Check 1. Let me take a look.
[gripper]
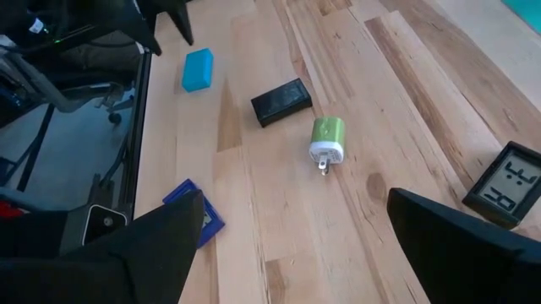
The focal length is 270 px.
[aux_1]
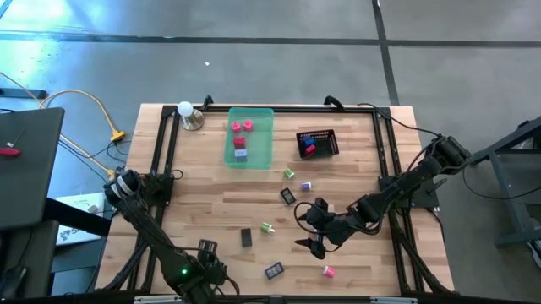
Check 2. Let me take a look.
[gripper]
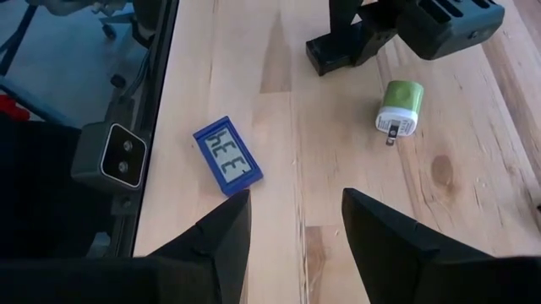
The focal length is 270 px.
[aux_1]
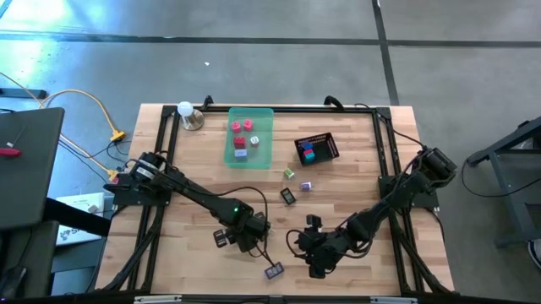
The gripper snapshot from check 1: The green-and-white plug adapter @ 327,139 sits 0.246 meters from the camera.
